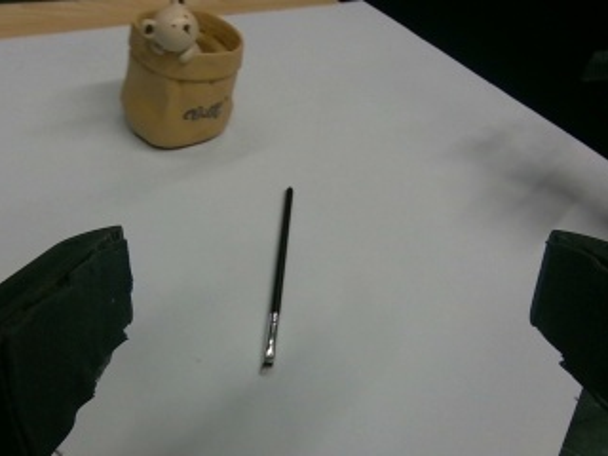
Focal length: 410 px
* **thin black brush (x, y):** 280,274
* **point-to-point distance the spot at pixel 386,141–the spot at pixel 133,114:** 239 mm
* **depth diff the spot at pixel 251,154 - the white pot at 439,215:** can't see any white pot
